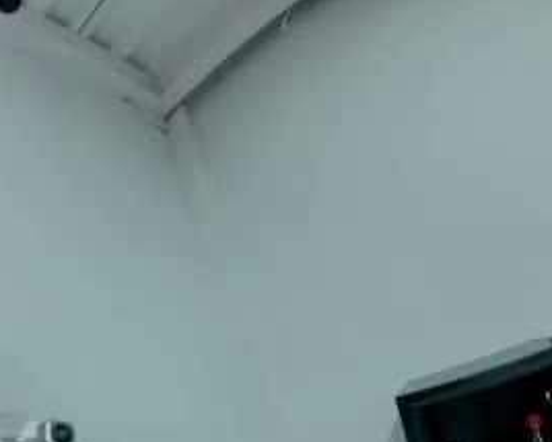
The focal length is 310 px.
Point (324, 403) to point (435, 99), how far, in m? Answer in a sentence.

Going straight from point (324, 403) to point (435, 99) covers 1.166 metres.

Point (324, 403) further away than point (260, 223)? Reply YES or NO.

NO.

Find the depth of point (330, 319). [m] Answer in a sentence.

The distance from the camera to point (330, 319) is 1.058 metres.

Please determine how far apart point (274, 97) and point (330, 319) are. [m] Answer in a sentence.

The actual distance between point (274, 97) and point (330, 319) is close to 1.047 metres.

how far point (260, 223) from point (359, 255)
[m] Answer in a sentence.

Point (260, 223) and point (359, 255) sit about 0.428 metres from each other.

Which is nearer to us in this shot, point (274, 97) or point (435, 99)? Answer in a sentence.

In the depth comparison of point (274, 97) and point (435, 99), the closer one is point (435, 99).

